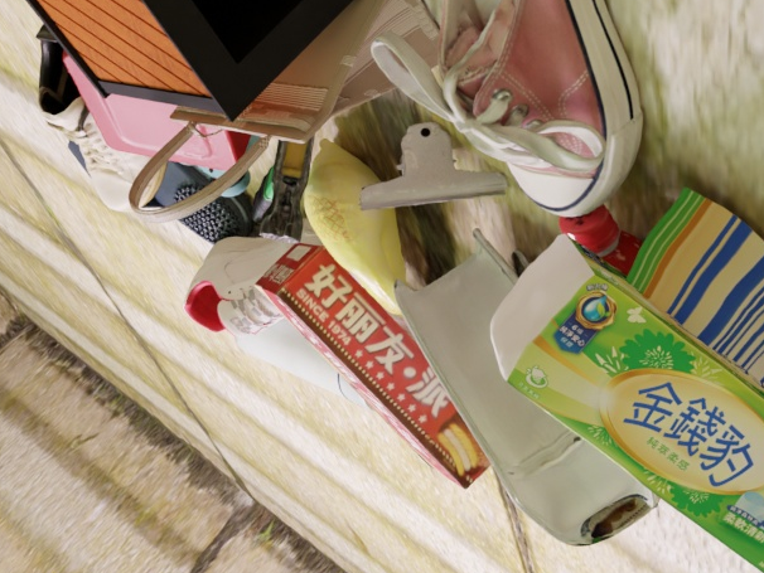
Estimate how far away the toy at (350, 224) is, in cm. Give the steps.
Opposite edges: (315, 155), (400, 316)
Actual size across the view ≈ 14.5 cm
Size in pixels = √((400 − 315)² + (316 − 155)²) = 182 px
Focal length ≈ 1160 px
Distance = focal length × actual size / size in pixels = 1160 × 14.5 / 182 = 92.4 cm
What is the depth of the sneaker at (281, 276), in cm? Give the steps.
Opposite edges: (188, 293), (363, 293)
Actual size across the view ≈ 17.1 cm
Size in pixels = 363 − 188 = 175 px
Distance = focal length × actual size / size in pixels = 1160 × 17.1 / 175 = 113.3 cm
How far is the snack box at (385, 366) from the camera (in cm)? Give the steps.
Opposite edges: (281, 257), (487, 469)
Actual size across the view ≈ 25.6 cm
Size in pixels = √((487 − 281)² + (469 − 257)²) = 296 px
Distance = focal length × actual size / size in pixels = 1160 × 25.6 / 296 = 100.3 cm
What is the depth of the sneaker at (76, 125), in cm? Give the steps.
Opposite edges: (37, 34), (164, 178)
Actual size across the view ≈ 17.8 cm
Size in pixels = √((164 − 37)² + (178 − 34)²) = 192 px
Distance = focal length × actual size / size in pixels = 1160 × 17.8 / 192 = 107.5 cm
